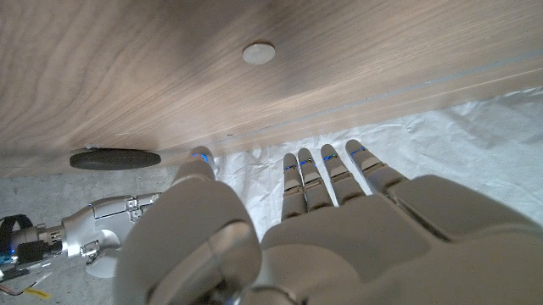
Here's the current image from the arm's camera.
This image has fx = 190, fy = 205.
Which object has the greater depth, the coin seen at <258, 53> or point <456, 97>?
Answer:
Point <456, 97>.
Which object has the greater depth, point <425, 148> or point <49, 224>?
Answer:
Point <49, 224>.
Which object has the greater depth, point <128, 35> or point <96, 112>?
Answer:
Point <96, 112>.
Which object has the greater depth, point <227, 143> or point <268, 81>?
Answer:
Point <227, 143>.
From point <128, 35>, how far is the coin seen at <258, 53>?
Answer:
Close to 0.079 meters.
